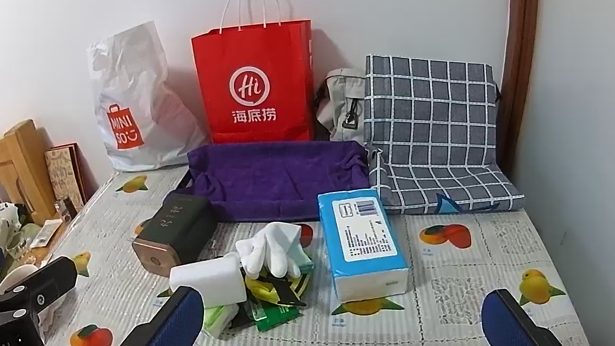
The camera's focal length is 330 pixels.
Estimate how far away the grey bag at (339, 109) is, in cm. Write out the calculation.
Real size: about 14.9 cm
Opposite edges: (338, 140), (341, 68)
Apparent size = sqrt((341 - 338)^2 + (140 - 68)^2) = 72 px
Distance from the camera = focal length * real size / apparent size = 330 * 14.9 / 72 = 68.3 cm
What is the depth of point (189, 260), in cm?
42.8
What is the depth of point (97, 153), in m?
0.81
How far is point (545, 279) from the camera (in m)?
0.41
